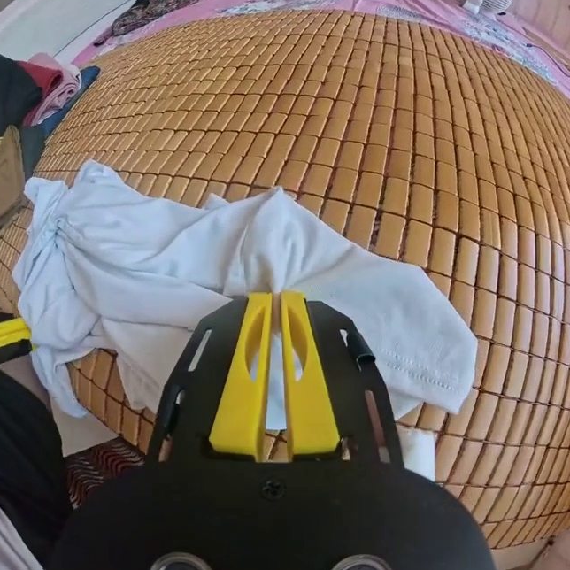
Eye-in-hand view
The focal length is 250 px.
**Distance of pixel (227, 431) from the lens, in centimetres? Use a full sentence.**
Pixel (227, 431) appears at a camera distance of 6 cm.

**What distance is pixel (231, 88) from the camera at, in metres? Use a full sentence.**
The estimated depth of pixel (231, 88) from the camera is 0.26 m.

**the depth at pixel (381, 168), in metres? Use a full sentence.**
Pixel (381, 168) lies at roughly 0.20 m from the camera.

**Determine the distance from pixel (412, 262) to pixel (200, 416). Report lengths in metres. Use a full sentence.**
A string stretched from pixel (412, 262) to pixel (200, 416) would measure 0.17 m.

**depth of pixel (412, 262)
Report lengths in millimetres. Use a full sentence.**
Along the camera's viewing axis, pixel (412, 262) is 175 mm out.

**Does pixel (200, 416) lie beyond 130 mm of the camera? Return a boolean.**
false

